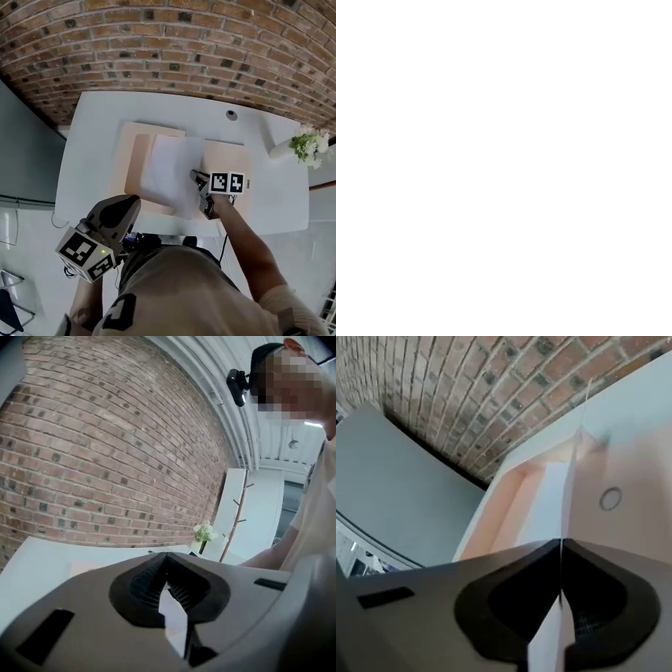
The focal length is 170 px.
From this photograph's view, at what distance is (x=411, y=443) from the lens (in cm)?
86.7

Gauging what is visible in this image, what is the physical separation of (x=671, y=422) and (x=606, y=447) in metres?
0.095

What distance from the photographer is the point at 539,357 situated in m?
0.298

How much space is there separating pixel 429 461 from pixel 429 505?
22.2cm

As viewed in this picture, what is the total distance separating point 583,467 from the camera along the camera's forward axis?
0.223 meters

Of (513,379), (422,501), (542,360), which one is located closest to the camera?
(542,360)

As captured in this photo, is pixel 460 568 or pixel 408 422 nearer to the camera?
pixel 460 568

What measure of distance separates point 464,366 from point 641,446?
1.715 feet

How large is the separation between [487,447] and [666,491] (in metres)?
0.712

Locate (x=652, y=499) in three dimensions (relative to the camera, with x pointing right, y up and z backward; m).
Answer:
(0.127, -0.003, -0.113)

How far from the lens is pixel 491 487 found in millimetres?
640

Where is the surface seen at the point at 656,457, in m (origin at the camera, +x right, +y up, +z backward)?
(0.150, 0.040, -0.119)

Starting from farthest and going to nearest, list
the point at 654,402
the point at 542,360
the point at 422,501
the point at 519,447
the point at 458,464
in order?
the point at 458,464, the point at 422,501, the point at 519,447, the point at 542,360, the point at 654,402

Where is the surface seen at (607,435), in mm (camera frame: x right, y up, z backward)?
(150, 98, -203)

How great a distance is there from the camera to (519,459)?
0.545 m

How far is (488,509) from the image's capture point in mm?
322

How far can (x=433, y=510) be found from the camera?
88.8 centimetres

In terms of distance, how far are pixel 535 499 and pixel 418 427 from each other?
2.854ft

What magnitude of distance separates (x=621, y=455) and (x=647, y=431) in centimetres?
4.6

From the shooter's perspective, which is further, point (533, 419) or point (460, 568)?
point (533, 419)

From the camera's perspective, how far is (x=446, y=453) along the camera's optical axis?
38.87 inches

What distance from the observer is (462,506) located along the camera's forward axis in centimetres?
95.8

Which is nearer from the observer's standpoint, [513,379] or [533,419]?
[513,379]
